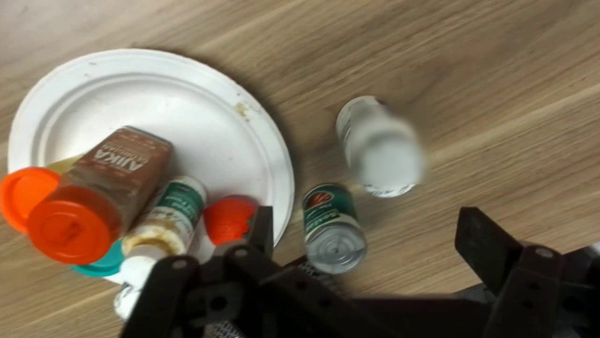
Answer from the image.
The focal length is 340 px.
Estimate the actual length of the green can.
7.6 cm
Would you mind estimating how wide the green can is?
4.3 cm
Depth estimate for the green can, please.
26.5 cm
Looking at this photo, is the white pill bottle or the white plate farther from where the picture was taken?
the white plate
